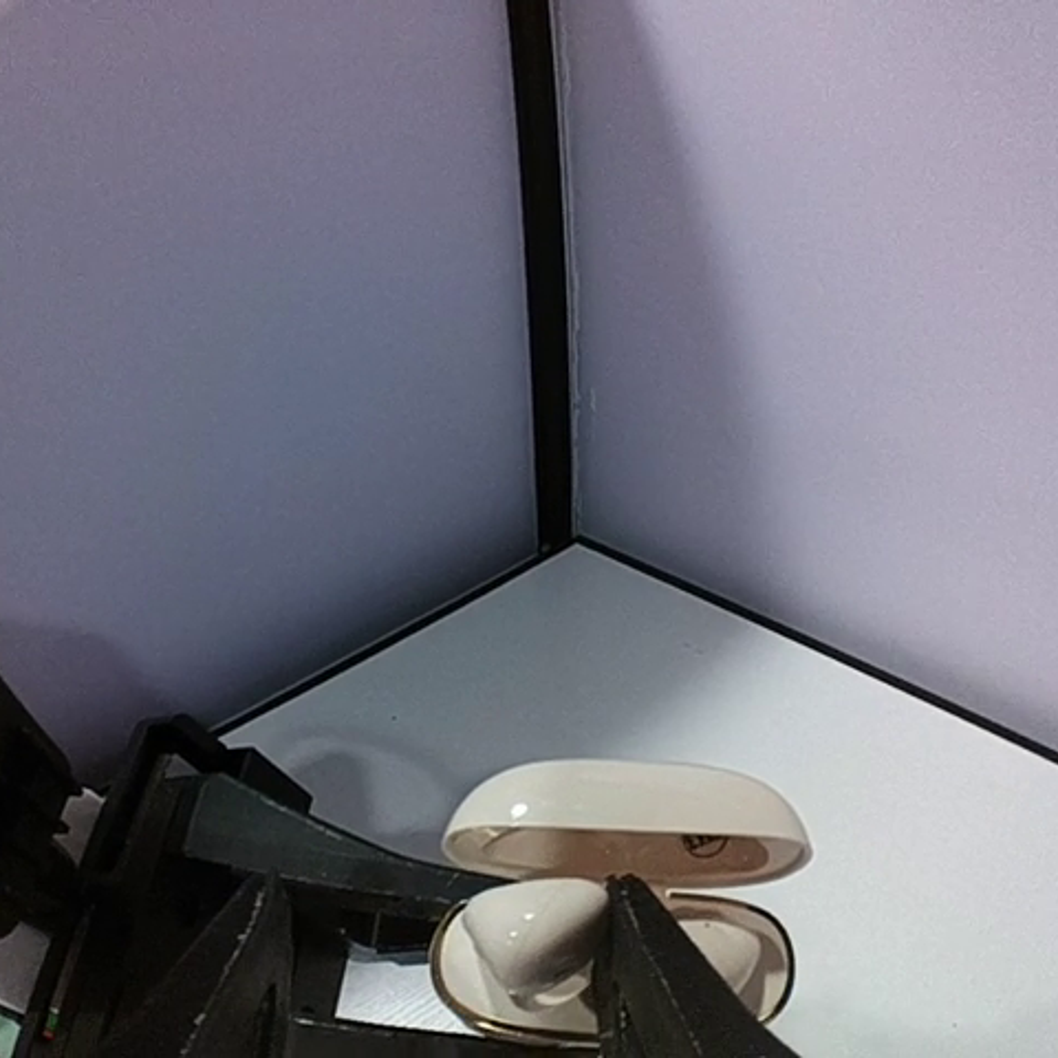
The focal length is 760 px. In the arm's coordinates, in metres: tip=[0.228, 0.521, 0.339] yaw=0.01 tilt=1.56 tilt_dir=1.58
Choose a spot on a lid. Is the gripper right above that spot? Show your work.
Lid: at (668, 825)
Going straight down, the gripper lands at: (455, 960)
Offset right in the picture ~ 0.030 m
Offset up in the picture ~ 0.004 m
Picture right, in the arm's axes = (cos(yaw), sin(yaw)) = (cos(0.01), sin(0.01)) = (1.000, 0.010)
Picture up, in the arm's axes = (-sin(yaw), cos(yaw)) = (-0.010, 1.000)
Move = offset right * picture right + offset up * picture up = 0.030 * (1.000, 0.010) + 0.004 * (-0.010, 1.000) = (0.030, 0.004) m
Goal = tip + move = (0.228, 0.521) + (0.030, 0.004) = (0.258, 0.525) m
Length of the move = sqrt(0.030**2 + 0.004**2) = 0.030 m
Lined up (within 0.02 m)? 0.030 >= 0.02, so no
